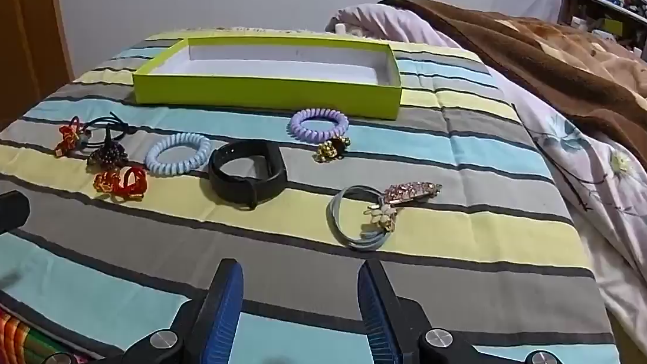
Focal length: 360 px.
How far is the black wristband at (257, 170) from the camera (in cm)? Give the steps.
True size ≈ 5.2 cm
Edges: (212, 187), (283, 161)
Apparent size = sqrt((283 - 212)^2 + (187 - 161)^2) = 76 px
Depth = focal length * true size / apparent size = 360 * 5.2 / 76 = 24.6 cm
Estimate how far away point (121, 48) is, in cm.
128.4
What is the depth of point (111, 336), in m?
0.151
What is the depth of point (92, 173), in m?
0.265
